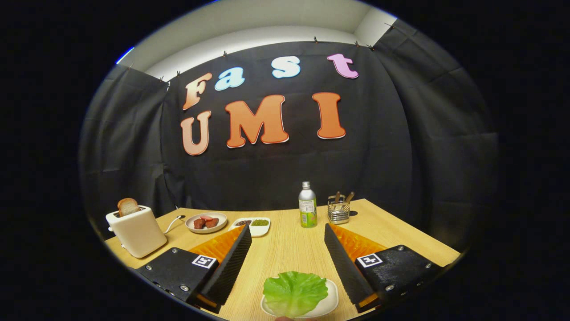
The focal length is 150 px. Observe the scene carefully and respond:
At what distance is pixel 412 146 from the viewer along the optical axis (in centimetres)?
70.5

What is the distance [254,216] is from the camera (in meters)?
0.632

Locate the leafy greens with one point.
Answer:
(295,292)

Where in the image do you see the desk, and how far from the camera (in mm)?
[289,249], 361 mm

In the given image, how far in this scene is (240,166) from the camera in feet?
2.716

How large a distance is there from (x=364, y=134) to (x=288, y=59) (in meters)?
0.799

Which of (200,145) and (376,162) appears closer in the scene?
(376,162)

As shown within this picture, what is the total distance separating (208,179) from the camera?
2.821ft

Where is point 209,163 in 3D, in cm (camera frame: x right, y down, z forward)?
(-52.1, -1.8, 85.0)

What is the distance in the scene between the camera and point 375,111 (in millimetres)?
747

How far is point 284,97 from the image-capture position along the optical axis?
0.782m

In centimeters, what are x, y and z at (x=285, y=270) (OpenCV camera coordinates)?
(-1.0, 28.6, 26.3)

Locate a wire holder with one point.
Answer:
(338, 209)

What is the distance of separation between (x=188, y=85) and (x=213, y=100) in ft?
1.593

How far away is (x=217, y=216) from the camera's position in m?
0.607

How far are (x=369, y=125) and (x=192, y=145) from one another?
3.889ft

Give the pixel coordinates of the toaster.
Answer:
(136, 231)

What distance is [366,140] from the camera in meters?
0.771

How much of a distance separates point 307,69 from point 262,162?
0.770m

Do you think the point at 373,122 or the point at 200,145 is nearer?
the point at 373,122

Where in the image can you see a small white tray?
[331, 298]

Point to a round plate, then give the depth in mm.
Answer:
(206, 223), 510 mm
